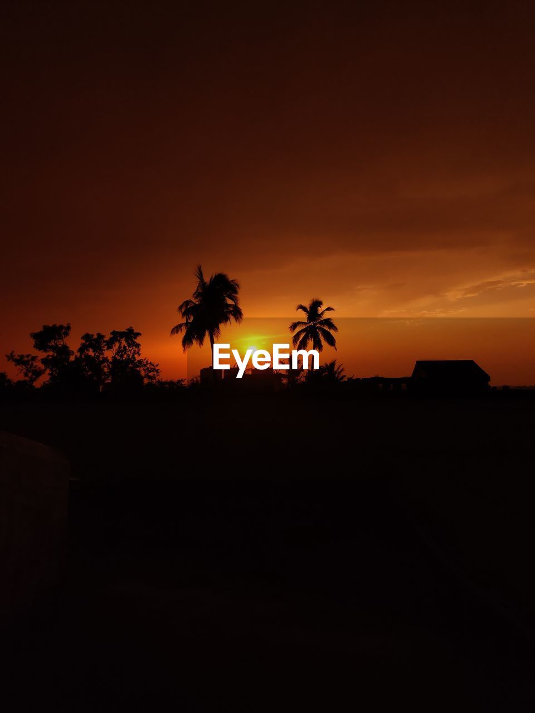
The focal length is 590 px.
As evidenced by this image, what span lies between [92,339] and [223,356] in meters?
10.7

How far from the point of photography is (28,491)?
11.8ft

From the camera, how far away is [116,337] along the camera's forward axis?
42.4 m

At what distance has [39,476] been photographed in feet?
12.2

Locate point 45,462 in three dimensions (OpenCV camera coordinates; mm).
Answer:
(-1438, 689, 3812)

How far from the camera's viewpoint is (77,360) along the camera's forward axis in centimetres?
4206

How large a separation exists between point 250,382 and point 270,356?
3.07 m

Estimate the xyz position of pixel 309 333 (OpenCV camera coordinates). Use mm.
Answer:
(3324, -1807, 47031)

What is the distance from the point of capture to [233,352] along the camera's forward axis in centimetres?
3606

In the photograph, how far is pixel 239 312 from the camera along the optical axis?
137ft

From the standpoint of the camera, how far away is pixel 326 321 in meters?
46.9

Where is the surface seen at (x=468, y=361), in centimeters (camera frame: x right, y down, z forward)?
(1643, 39, 4791)

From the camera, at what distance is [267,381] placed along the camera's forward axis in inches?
1387

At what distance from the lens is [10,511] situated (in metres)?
3.39
